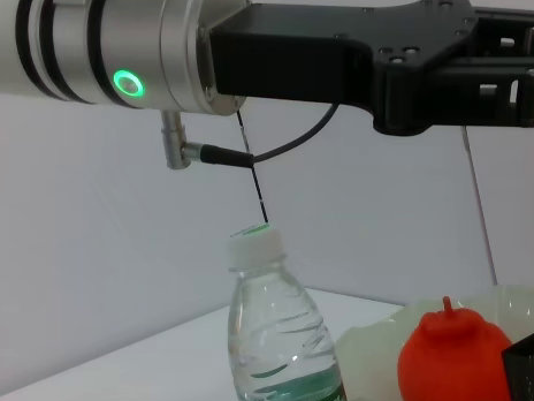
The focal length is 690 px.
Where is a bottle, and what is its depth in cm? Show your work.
Position in the image: (287, 378)
Endpoints: (234, 379), (334, 354)
Span in the image = √((334 − 234)² + (379 − 354)²) = 103 px
Actual span ≈ 5.6 cm
Depth = focal length × actual span / span in the image = 690 × 5.6 / 103 = 37.5 cm
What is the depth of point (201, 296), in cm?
92.5
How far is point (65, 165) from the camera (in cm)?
83.3
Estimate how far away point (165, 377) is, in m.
0.723
